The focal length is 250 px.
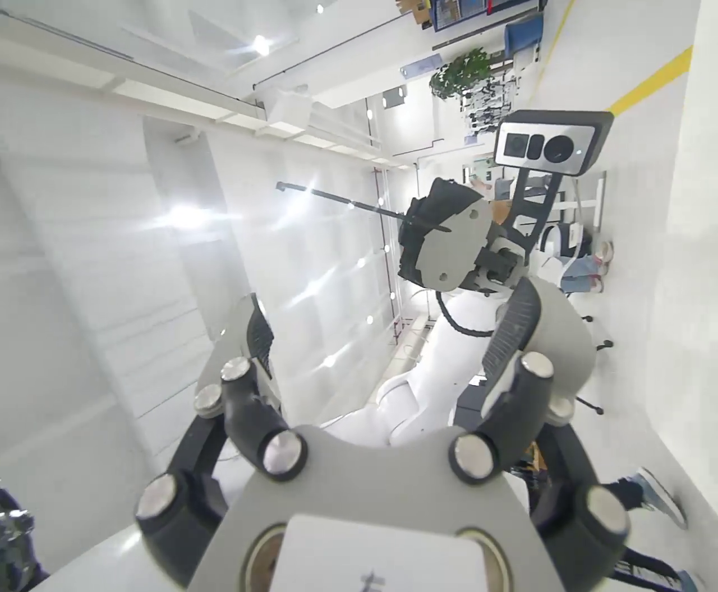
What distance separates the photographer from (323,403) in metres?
5.583

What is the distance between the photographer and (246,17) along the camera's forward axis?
4.136 m

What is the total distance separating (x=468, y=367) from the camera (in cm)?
40.5

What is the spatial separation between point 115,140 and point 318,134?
10.712 ft

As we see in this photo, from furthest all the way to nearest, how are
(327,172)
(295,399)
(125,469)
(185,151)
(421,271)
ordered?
(327,172), (295,399), (185,151), (125,469), (421,271)

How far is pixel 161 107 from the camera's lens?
11.890 feet

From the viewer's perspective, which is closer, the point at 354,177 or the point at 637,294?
the point at 637,294

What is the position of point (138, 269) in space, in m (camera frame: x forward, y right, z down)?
(3.505, -3.394, -0.096)

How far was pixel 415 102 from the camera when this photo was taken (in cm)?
644.1

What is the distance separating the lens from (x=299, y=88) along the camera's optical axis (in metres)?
4.897

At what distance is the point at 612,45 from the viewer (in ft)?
6.254

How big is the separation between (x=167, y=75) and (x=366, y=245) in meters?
4.771

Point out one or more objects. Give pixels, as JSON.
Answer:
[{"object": "zip tie", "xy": [336, 199]}]

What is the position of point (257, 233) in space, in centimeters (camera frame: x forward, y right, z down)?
(465.8, -230.4, -81.0)

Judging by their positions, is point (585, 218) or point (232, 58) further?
point (232, 58)

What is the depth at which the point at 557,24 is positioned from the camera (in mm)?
3156

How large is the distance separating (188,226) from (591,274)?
206.38 inches

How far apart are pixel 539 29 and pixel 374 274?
5671 millimetres
